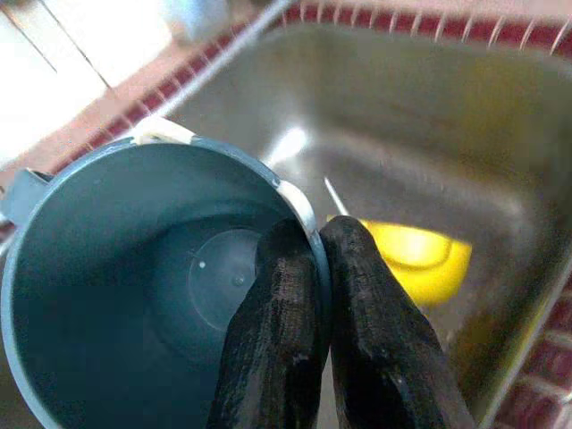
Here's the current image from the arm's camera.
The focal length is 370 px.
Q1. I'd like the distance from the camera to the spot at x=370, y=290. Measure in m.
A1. 0.066

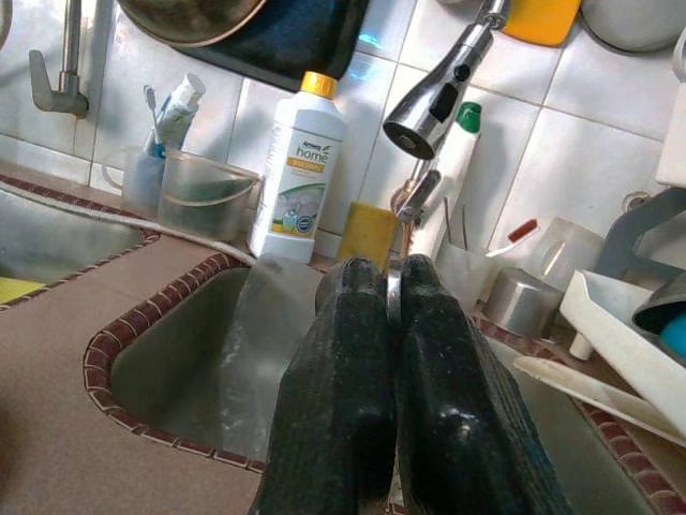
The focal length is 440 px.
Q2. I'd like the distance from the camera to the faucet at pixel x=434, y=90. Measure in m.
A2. 0.345

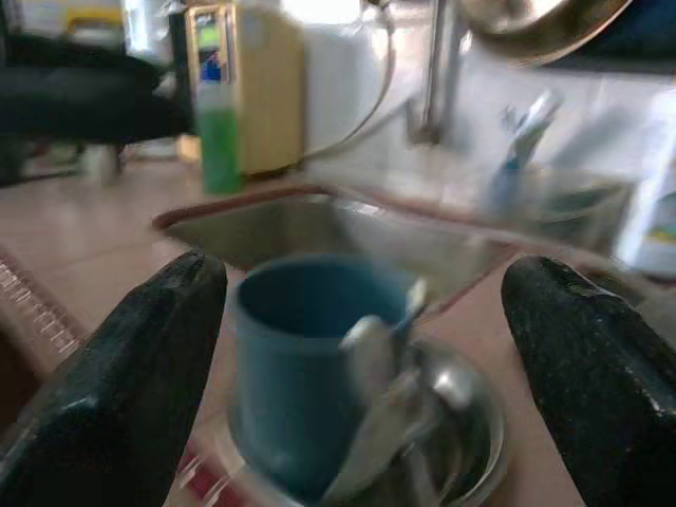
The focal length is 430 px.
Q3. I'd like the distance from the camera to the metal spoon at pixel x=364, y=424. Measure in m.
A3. 0.166

